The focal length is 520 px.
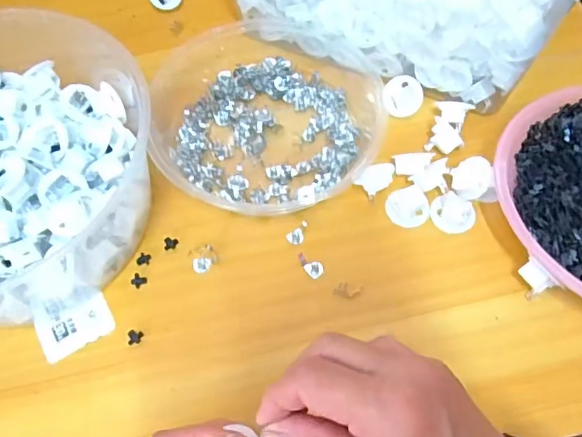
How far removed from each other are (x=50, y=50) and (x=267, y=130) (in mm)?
177

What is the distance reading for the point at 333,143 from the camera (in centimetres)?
43.2

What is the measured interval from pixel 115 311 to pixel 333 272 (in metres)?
0.157

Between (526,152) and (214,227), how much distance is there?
247 millimetres

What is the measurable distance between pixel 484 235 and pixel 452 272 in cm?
4.1

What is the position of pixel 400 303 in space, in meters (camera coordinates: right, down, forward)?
(0.077, 0.060, 0.368)

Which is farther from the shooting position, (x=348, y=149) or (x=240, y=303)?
(x=348, y=149)

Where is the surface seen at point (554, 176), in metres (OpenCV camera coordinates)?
(0.201, -0.032, 0.398)

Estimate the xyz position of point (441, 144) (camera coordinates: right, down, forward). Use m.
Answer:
(0.122, -0.060, 0.422)

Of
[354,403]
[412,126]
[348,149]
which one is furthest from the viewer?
[412,126]

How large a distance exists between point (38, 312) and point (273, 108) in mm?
244

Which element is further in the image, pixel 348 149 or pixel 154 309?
pixel 348 149

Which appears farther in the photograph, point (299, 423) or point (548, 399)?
point (548, 399)

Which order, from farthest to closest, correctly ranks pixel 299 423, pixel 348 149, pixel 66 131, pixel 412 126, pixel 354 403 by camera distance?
1. pixel 412 126
2. pixel 348 149
3. pixel 66 131
4. pixel 299 423
5. pixel 354 403

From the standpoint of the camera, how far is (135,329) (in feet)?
1.183

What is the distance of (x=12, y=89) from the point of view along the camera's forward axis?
1.304 ft

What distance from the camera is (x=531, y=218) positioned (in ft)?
1.229

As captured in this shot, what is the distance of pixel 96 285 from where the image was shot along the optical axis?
37.1 cm

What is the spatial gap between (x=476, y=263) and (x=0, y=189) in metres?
0.340

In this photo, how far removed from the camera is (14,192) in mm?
358

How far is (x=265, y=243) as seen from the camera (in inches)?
15.47

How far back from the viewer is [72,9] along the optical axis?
0.527 meters

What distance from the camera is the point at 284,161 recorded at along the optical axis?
425 mm
